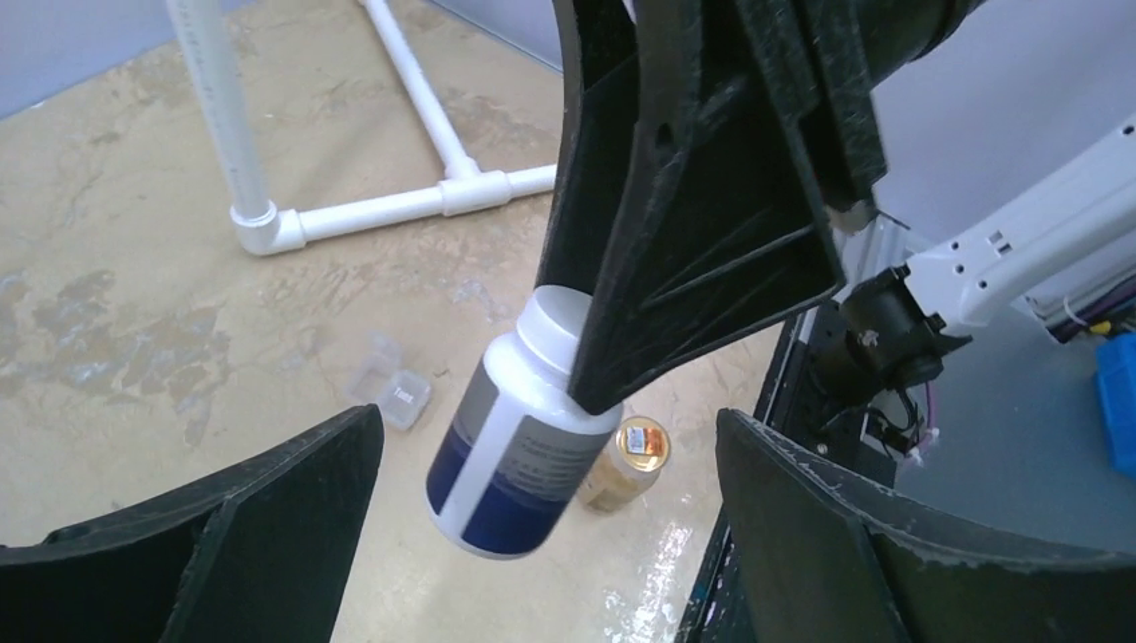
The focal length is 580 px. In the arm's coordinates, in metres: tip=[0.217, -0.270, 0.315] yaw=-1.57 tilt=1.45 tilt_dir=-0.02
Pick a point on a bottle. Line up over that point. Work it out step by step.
Bottle: at (523, 442)
Going straight down, the gripper lands at: (525, 469)
Gap right in the picture ≈ -0.002 m
Gap up in the picture ≈ 0.007 m
Picture right, in the arm's axes = (cos(yaw), sin(yaw)) = (cos(-1.57), sin(-1.57)) = (0.001, -1.000)
Picture up, in the arm's axes = (-sin(yaw), cos(yaw)) = (1.000, 0.001)
Move = gap right * picture right + gap up * picture up = -0.002 * (0.001, -1.000) + 0.007 * (1.000, 0.001) = (0.007, 0.002) m
New position = tip + move = (0.217, -0.270) + (0.007, 0.002) = (0.224, -0.268) m
Distance to move = sqrt(0.007^2 + 0.002^2) = 0.007 m
Already lined up (within 0.02 m)? 0.007 < 0.02, so yes
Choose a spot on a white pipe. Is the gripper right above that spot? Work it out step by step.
White pipe: at (227, 113)
Going straight down, the gripper lands at: (525, 469)
Gap right in the picture ≈ -0.196 m
Gap up in the picture ≈ 0.262 m
Picture right, in the arm's axes = (cos(yaw), sin(yaw)) = (cos(-1.57), sin(-1.57)) = (0.001, -1.000)
Picture up, in the arm's axes = (-sin(yaw), cos(yaw)) = (1.000, 0.001)
Move = gap right * picture right + gap up * picture up = -0.196 * (0.001, -1.000) + 0.262 * (1.000, 0.001) = (0.262, 0.196) m
New position = tip + move = (0.217, -0.270) + (0.262, 0.196) = (0.479, -0.074) m
Distance to move = sqrt(0.262^2 + 0.196^2) = 0.327 m
Lined up (within 0.02 m)? 0.327 >= 0.02, so no
